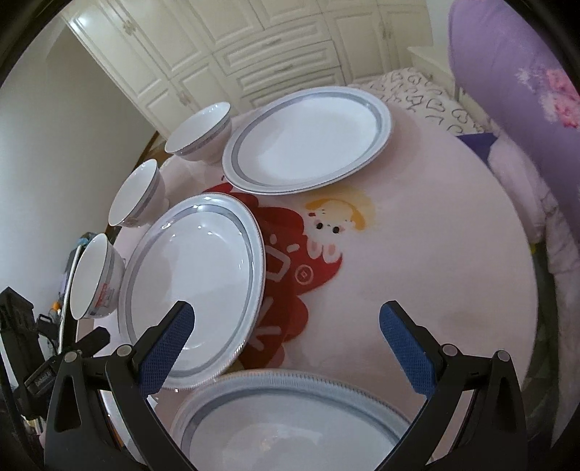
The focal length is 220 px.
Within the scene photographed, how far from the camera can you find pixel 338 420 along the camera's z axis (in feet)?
0.36

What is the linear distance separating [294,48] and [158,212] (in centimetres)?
147.3

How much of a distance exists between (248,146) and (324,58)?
56.52 inches

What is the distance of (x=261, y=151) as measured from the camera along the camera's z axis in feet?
0.86

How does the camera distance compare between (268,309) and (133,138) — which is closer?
(268,309)

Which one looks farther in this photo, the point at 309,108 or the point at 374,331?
the point at 309,108

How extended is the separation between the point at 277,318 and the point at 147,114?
2038 mm

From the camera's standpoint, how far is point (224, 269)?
20.0 centimetres

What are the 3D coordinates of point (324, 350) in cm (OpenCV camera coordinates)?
(2.7, 7.8, 14.2)

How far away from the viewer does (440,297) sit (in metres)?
0.13

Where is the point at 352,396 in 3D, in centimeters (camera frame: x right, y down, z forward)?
(3.6, 8.6, 9.5)

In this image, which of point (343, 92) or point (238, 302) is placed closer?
point (238, 302)

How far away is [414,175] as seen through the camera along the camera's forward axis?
177mm

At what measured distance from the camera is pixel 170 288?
8.56 inches

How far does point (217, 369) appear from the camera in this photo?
0.451 ft

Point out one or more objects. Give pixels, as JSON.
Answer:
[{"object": "bowls", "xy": [96, 279]}, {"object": "purple flowered quilt", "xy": [515, 91]}]

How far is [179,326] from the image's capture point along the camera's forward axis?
8.8 cm

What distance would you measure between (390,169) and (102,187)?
2.78m
